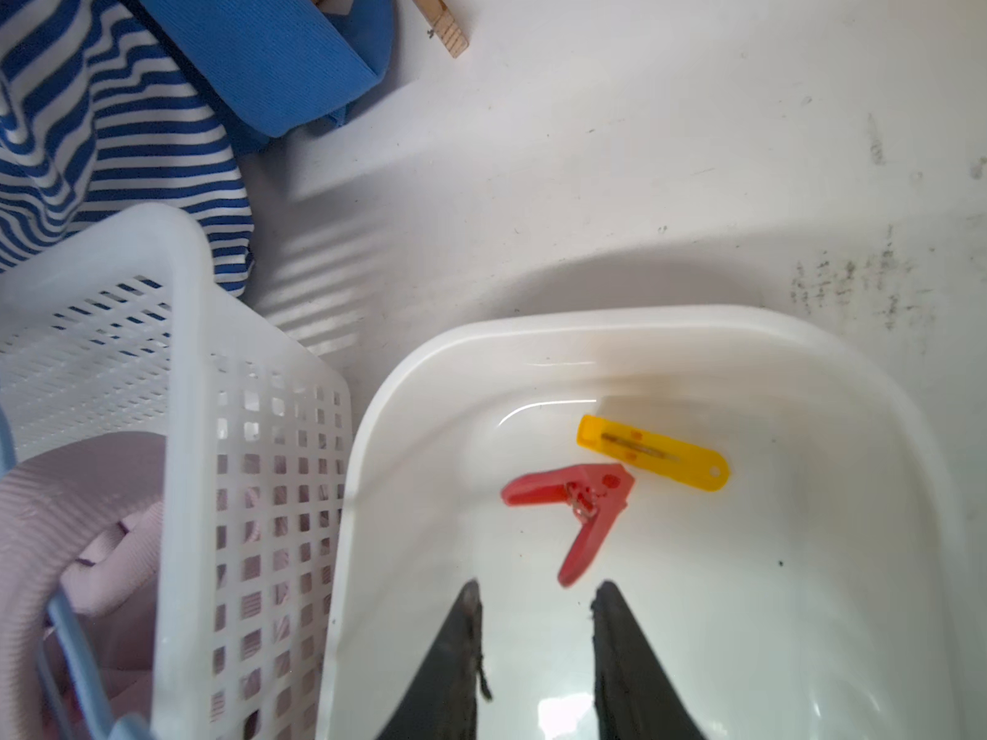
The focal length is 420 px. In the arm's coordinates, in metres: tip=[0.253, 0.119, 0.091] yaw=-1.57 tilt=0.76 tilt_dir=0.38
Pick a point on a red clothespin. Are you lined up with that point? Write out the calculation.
Red clothespin: at (580, 494)
Going straight down, the gripper lands at: (601, 547)
Gap right in the image ≈ -0.008 m
Gap up in the image ≈ 0.019 m
Image right, in the arm's axes = (cos(yaw), sin(yaw)) = (cos(-1.57), sin(-1.57)) = (0.001, -1.000)
Image up, in the arm's axes = (-sin(yaw), cos(yaw)) = (1.000, 0.001)
Move = gap right × image right + gap up × image up = -0.008 × (0.001, -1.000) + 0.019 × (1.000, 0.001) = (0.019, 0.008) m
New position = tip + move = (0.253, 0.119) + (0.019, 0.008) = (0.272, 0.127) m
Length of the move = √(0.019² + 0.008²) = 0.021 m
Lined up (within 0.02 m)? 0.021 ≥ 0.02, so no
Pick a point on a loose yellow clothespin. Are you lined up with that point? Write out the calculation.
Loose yellow clothespin: at (651, 452)
Going straight down, the gripper lands at: (601, 547)
Gap right in the image ≈ 0.021 m
Gap up in the image ≈ 0.034 m
Image right, in the arm's axes = (cos(yaw), sin(yaw)) = (cos(-1.57), sin(-1.57)) = (0.001, -1.000)
Image up, in the arm's axes = (-sin(yaw), cos(yaw)) = (1.000, 0.001)
Move = gap right × image right + gap up × image up = 0.021 × (0.001, -1.000) + 0.034 × (1.000, 0.001) = (0.034, -0.021) m
New position = tip + move = (0.253, 0.119) + (0.034, -0.021) = (0.287, 0.098) m
Length of the move = √(0.034² + (-0.021)²) = 0.040 m
Lined up (within 0.02 m)? 0.040 ≥ 0.02, so no
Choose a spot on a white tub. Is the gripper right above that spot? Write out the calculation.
White tub: at (388, 411)
Going straight down, the gripper lands at: (601, 547)
Gap right in the image ≈ -0.060 m
Gap up in the image ≈ 0.045 m
Image right, in the arm's axes = (cos(yaw), sin(yaw)) = (cos(-1.57), sin(-1.57)) = (0.001, -1.000)
Image up, in the arm's axes = (-sin(yaw), cos(yaw)) = (1.000, 0.001)
Move = gap right × image right + gap up × image up = -0.060 × (0.001, -1.000) + 0.045 × (1.000, 0.001) = (0.045, 0.060) m
New position = tip + move = (0.253, 0.119) + (0.045, 0.060) = (0.298, 0.179) m
Length of the move = √(0.045² + 0.060²) = 0.075 m
Lined up (within 0.02 m)? 0.075 ≥ 0.02, so no
